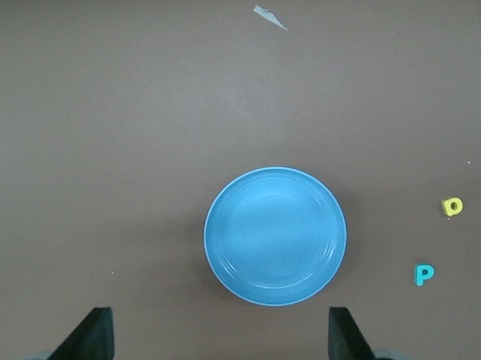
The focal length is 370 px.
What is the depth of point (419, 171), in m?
0.525
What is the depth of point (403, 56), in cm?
51.1
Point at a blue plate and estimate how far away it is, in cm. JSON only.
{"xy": [274, 229], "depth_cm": 52.4}
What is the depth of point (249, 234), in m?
0.524
